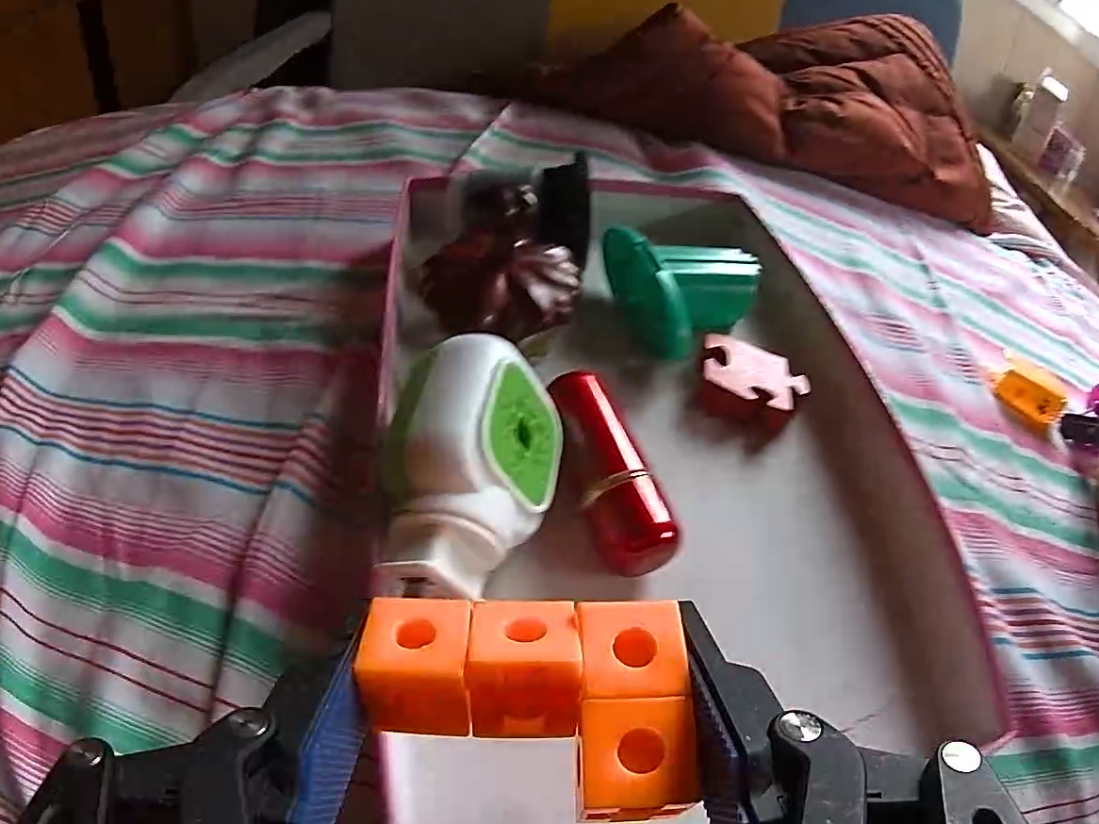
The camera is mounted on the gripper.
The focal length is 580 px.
<question>How wide must the gripper open to fit around the red cylinder @ (631,524)?</question>
<answer>Roughly 2.3 centimeters</answer>
<question>how far is it the striped bed sheet @ (108,367) to the red cylinder @ (631,524)</question>
<answer>Roughly 25.0 centimeters</answer>
<question>Tell me how far into the scene the red cylinder @ (631,524) sits, measured from the camera.</question>
<answer>Roughly 16.9 centimeters</answer>
<question>How far from the camera would you say the striped bed sheet @ (108,367) is?</question>
<answer>Roughly 22.9 centimeters</answer>
